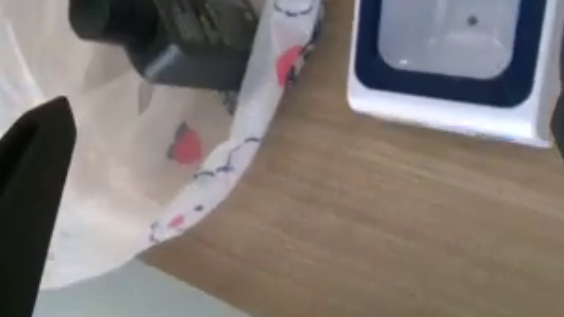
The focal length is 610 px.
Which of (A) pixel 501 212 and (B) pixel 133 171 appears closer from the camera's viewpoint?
(A) pixel 501 212

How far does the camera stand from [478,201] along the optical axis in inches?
12.57

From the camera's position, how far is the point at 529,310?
0.31 meters

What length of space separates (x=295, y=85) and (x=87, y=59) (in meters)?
0.17

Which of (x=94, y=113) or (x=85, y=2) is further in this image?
(x=94, y=113)

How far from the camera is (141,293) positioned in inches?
62.12

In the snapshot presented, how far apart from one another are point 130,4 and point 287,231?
163 mm

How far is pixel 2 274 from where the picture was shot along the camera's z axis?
90 mm

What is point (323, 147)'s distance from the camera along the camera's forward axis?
368 mm

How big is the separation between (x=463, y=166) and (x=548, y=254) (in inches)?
2.31

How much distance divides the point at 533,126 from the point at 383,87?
0.221 feet

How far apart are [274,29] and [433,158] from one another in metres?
0.11

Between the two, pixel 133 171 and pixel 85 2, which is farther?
pixel 133 171

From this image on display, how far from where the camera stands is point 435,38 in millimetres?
274

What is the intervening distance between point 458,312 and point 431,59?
137 mm

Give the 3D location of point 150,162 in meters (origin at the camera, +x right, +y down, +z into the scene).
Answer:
(-0.092, 0.003, 0.428)

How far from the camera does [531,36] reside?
0.26 metres

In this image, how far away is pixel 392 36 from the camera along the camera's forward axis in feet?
0.93

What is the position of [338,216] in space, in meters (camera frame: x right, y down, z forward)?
(0.033, 0.034, 0.361)

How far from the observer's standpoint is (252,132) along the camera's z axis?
1.156 ft

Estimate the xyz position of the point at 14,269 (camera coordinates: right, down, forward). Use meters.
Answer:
(-0.042, 0.017, 0.094)
